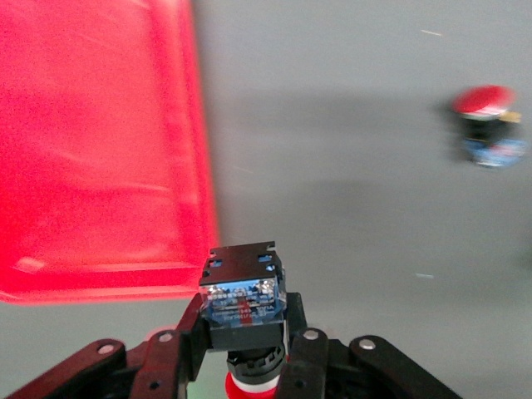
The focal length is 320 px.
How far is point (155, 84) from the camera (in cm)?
28.3
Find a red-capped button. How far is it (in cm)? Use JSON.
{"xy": [483, 101], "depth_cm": 29.0}
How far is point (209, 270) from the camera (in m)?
0.148
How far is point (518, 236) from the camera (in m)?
0.393
